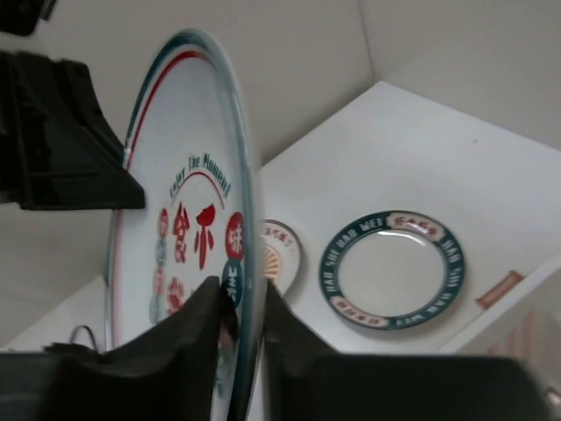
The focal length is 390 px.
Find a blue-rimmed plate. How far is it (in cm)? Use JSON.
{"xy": [393, 268], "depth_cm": 56.2}
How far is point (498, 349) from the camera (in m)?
0.35
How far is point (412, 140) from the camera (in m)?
0.70
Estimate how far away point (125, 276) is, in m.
0.25
